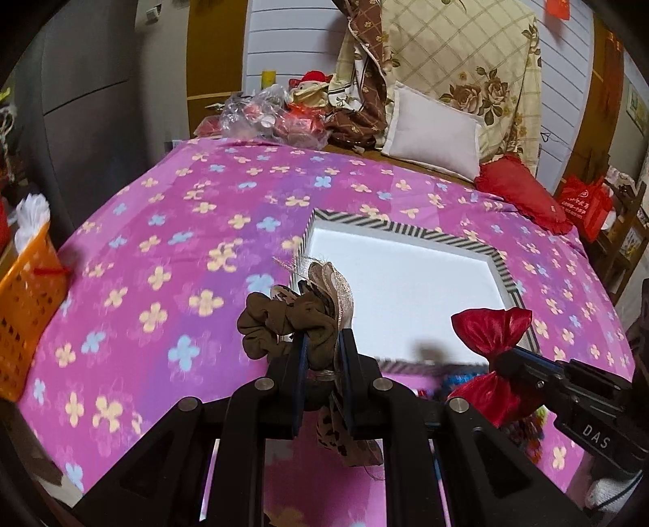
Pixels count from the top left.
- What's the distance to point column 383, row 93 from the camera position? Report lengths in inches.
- About 30.4 inches.
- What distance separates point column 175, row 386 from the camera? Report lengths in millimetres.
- About 201 millimetres.
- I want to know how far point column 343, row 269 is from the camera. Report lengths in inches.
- About 13.3 inches.
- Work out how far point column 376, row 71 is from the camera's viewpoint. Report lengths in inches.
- About 27.3 inches.
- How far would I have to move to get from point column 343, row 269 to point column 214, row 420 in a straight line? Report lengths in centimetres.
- About 28.4 centimetres.
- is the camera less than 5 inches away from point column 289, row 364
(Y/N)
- Y.
